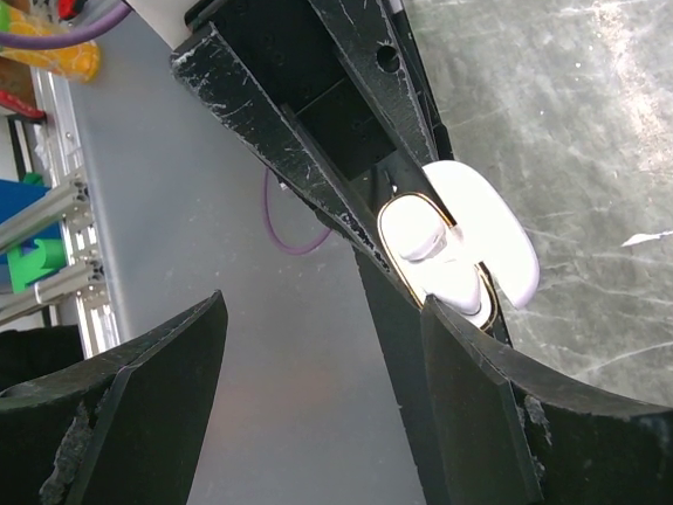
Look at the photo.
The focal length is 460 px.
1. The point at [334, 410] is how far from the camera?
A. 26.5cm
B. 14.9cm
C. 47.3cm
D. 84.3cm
C
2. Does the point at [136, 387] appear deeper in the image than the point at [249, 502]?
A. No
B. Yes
A
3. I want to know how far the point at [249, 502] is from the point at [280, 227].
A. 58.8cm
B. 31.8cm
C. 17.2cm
B
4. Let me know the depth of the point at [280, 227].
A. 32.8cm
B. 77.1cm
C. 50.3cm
C
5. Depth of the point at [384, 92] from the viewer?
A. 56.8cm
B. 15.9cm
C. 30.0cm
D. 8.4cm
B
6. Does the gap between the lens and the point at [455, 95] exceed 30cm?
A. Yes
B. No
A
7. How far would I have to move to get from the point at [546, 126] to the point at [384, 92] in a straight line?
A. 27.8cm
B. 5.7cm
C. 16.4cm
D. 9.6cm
A
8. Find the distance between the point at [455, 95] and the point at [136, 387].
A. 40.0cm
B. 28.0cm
A
